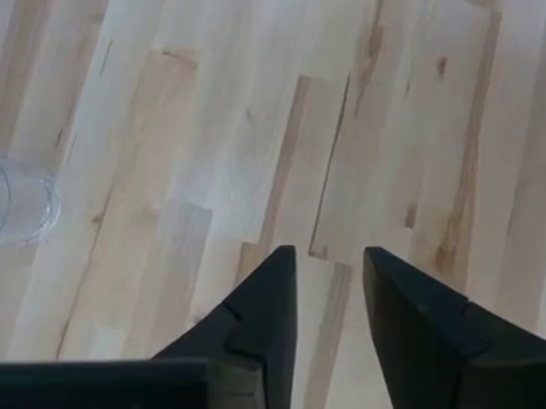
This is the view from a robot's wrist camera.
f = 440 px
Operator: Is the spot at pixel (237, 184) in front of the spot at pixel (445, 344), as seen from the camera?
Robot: no
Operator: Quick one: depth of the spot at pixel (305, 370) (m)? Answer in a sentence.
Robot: Measured from the camera, the spot at pixel (305, 370) is 0.385 m away.
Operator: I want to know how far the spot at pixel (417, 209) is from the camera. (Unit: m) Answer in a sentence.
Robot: From the lens, the spot at pixel (417, 209) is about 0.395 m away.
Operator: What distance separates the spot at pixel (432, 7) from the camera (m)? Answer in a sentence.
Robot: The picture puts the spot at pixel (432, 7) at a depth of 0.404 m.
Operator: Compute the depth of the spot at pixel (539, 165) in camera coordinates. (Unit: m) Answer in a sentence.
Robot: From where the picture was taken, the spot at pixel (539, 165) is about 0.402 m away.
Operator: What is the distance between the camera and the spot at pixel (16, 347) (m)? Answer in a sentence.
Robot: The spot at pixel (16, 347) is at a depth of 0.374 m.
